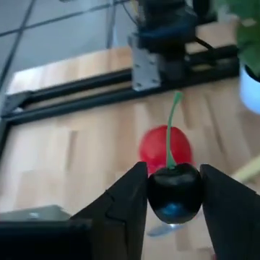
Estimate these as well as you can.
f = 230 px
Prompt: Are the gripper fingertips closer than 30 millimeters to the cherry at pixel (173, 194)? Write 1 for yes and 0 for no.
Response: 1

